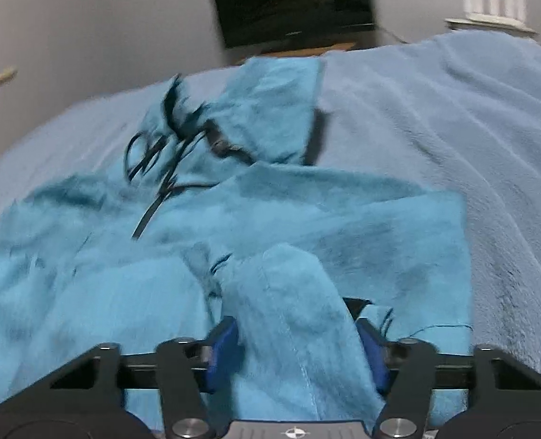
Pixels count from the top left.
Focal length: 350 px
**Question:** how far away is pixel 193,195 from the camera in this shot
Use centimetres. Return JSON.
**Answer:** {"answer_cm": 37.9}

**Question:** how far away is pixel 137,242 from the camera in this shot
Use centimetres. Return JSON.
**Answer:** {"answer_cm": 35.0}

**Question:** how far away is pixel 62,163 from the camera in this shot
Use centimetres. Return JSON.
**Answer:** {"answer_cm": 61.9}

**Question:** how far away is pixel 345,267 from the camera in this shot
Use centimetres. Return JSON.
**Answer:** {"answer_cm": 24.2}

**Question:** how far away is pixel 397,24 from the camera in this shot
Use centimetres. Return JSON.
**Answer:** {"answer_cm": 148.3}

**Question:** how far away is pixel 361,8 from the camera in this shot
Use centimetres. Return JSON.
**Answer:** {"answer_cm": 140.2}

